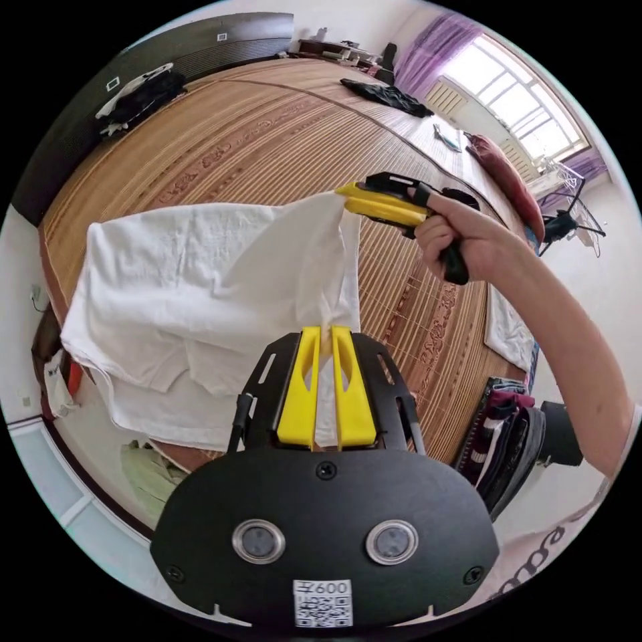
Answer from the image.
The point at column 200, row 388 appears at a camera distance of twenty-eight centimetres.
The depth gap between the point at column 200, row 382 and the farther point at column 268, row 200 is six centimetres.
The estimated distance from the point at column 217, row 404 to the point at column 200, row 382 is five centimetres.
